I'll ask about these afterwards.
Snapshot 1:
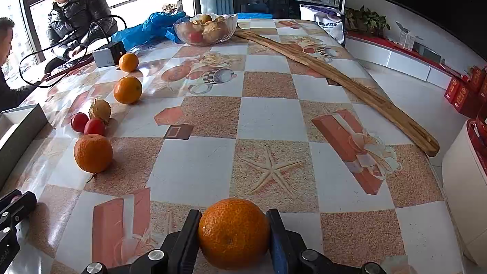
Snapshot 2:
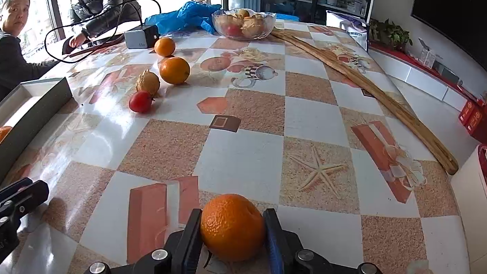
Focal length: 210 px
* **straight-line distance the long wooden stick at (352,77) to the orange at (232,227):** 26.5 cm
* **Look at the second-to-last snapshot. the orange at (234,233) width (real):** 3.4 cm
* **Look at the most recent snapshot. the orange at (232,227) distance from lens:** 9.3 cm
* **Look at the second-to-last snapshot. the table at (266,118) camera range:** 19.1 cm
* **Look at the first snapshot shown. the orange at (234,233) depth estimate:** 9.0 cm
